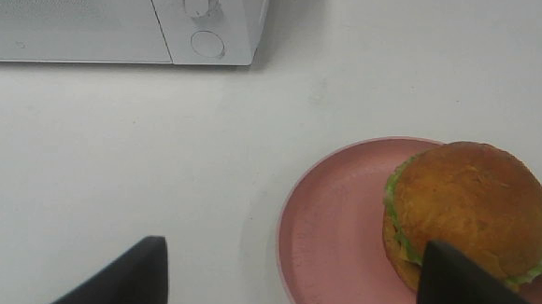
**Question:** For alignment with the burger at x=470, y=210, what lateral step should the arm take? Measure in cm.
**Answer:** Something like 10.4 centimetres to the right.

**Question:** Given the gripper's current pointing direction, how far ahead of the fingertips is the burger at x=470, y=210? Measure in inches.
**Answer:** 5.6 inches forward.

